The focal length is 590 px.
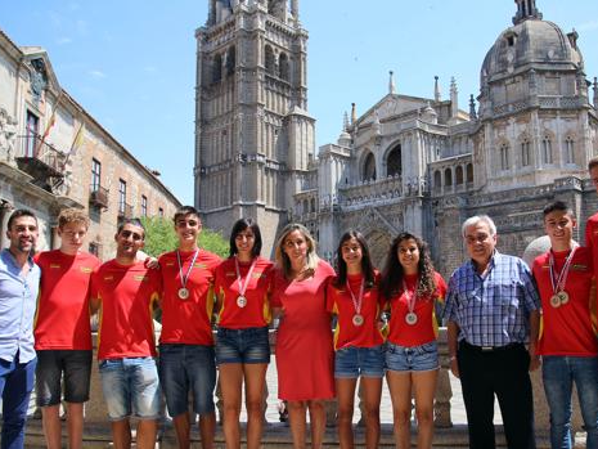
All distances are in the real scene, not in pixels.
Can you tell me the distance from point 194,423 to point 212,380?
1.13 meters

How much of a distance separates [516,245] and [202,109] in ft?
115

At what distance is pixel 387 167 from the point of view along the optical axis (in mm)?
46342

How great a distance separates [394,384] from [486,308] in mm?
892

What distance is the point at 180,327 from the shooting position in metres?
4.49

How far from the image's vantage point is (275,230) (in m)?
52.4

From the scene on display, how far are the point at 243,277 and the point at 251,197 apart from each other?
153 feet

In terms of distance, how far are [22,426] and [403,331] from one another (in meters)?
2.83

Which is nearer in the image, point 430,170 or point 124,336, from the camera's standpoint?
point 124,336

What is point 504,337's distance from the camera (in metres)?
3.86

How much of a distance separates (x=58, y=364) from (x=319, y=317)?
2.02 m

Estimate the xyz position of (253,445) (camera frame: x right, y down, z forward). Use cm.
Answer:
(-34, 165, 440)

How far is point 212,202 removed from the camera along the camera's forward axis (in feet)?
178

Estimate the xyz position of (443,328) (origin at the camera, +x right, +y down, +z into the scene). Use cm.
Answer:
(133, 96, 540)

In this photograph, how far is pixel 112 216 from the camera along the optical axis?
2492 cm

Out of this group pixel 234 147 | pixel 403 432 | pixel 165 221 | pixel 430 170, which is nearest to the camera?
pixel 403 432

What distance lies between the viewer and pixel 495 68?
3535 centimetres

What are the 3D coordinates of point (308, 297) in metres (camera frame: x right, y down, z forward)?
(0.07, 0.55, 4.43)

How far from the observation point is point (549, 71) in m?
33.2

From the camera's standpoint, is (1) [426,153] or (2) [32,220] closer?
(2) [32,220]

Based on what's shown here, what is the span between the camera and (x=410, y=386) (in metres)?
4.29

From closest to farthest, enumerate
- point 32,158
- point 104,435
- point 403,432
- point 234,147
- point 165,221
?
point 403,432 → point 104,435 → point 32,158 → point 165,221 → point 234,147

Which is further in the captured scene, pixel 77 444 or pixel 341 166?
pixel 341 166
